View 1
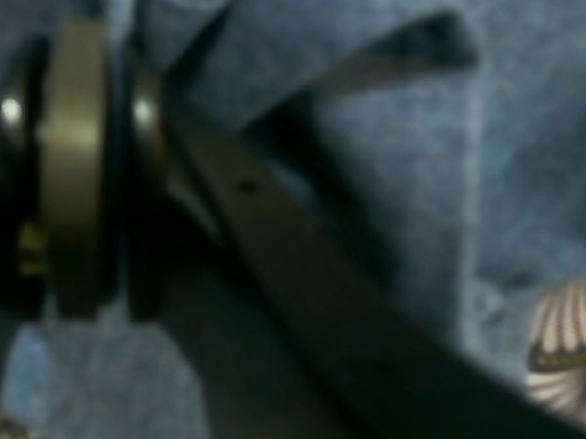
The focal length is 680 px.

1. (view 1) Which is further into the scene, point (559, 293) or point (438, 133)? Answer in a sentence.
Between point (559, 293) and point (438, 133), the greater distance from the camera belongs to point (559, 293).
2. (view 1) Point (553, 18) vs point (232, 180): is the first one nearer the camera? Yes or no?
no
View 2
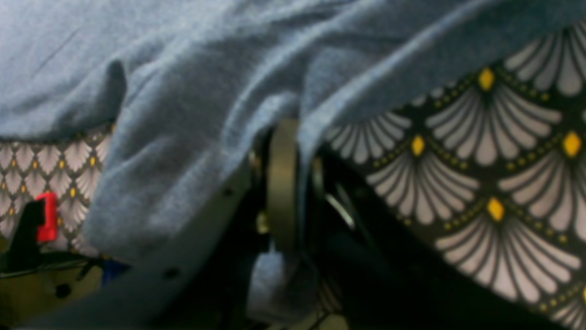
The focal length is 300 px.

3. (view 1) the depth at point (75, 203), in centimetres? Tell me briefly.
Point (75, 203) sits 8.4 cm from the camera.
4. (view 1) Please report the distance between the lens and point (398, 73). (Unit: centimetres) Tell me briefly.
Point (398, 73) appears at a camera distance of 11.5 cm.
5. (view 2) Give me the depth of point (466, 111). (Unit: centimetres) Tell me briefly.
In camera coordinates, point (466, 111) has a depth of 10.7 cm.
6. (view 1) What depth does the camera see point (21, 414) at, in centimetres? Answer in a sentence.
The distance from the camera to point (21, 414) comes out to 13.2 cm.
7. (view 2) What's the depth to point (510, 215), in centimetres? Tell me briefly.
The camera is separated from point (510, 215) by 10.1 cm.
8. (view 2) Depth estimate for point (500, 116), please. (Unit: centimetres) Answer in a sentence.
From where the picture was taken, point (500, 116) is about 10.3 cm away.
